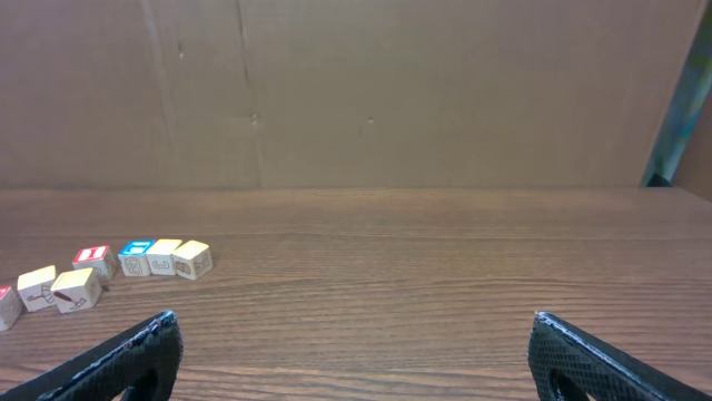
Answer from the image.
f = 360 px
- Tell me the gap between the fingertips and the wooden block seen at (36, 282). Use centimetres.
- 42cm
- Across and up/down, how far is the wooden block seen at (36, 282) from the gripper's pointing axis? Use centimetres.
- left by 32cm and down by 15cm
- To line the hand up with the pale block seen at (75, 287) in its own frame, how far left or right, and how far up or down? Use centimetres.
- left by 28cm and down by 16cm
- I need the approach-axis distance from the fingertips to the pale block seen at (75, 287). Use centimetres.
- 21cm
